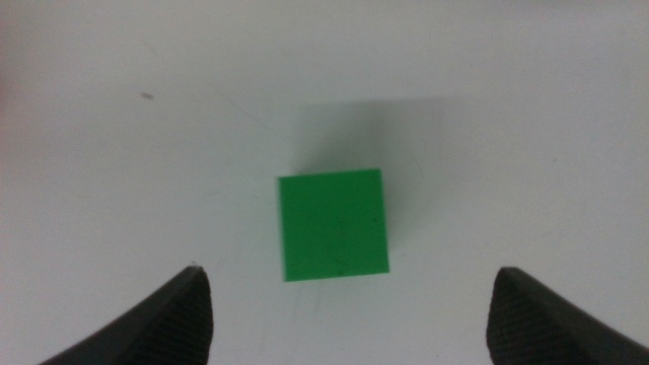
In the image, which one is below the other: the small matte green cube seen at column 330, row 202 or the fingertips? the fingertips
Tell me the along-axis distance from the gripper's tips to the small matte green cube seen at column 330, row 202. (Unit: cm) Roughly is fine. 10
